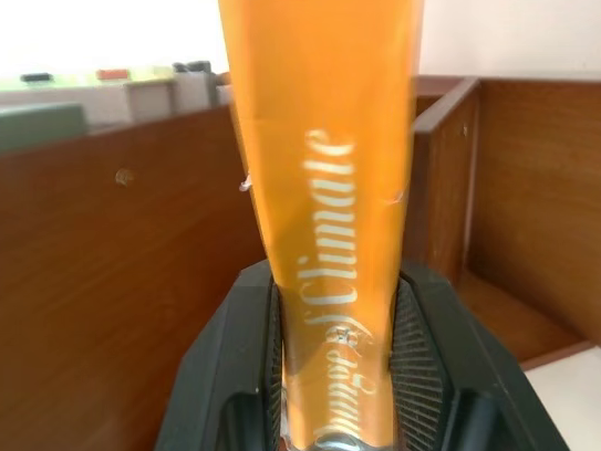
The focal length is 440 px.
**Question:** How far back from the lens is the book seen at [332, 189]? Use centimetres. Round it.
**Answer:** 7 centimetres.

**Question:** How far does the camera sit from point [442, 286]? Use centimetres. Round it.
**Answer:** 8 centimetres.

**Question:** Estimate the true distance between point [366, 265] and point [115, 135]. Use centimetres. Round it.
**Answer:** 15 centimetres.

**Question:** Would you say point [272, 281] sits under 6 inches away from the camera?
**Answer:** Yes.

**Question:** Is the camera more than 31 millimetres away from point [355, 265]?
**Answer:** Yes.

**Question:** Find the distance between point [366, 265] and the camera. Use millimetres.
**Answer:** 74 millimetres.

